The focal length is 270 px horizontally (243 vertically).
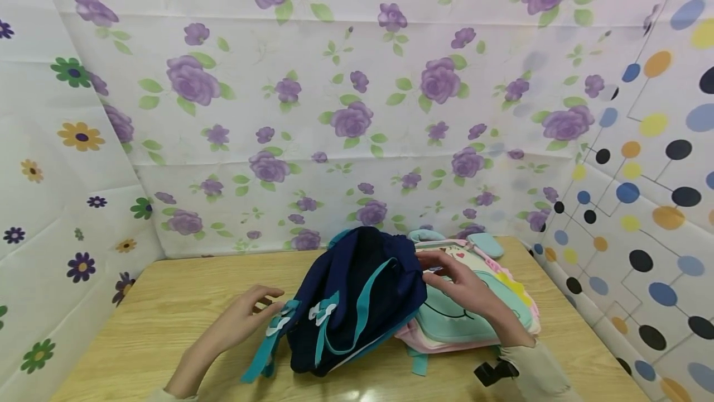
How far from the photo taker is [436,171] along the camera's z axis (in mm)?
653

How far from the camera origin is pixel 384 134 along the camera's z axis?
58.9 centimetres

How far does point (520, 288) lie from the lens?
1.903 ft

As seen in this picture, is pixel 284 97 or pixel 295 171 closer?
pixel 284 97

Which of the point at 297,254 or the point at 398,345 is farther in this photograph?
the point at 297,254

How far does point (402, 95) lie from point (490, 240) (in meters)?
0.491

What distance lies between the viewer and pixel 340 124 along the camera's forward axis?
569 mm

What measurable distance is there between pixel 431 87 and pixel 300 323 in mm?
555

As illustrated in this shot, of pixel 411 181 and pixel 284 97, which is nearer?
pixel 284 97

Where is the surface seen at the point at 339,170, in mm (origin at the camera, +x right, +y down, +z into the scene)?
(-46, -81, 632)

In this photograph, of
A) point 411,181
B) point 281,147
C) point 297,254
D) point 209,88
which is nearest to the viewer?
point 209,88

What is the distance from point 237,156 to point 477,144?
0.534m

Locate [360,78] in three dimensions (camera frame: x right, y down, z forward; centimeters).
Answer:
(0.2, -26.1, 52.3)

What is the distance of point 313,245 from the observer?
29.72 inches

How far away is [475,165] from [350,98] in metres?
0.347

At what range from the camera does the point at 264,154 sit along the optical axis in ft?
1.938

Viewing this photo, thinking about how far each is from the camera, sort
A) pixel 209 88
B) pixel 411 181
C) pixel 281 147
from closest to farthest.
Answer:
pixel 209 88
pixel 281 147
pixel 411 181

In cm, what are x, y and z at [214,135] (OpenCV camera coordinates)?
(-28.6, -14.7, 54.1)

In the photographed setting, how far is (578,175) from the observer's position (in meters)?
0.589

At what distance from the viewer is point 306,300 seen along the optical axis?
517 mm

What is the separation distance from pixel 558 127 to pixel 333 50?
19.69 inches

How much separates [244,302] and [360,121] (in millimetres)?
433

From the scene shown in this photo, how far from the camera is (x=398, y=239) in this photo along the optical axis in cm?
53.0
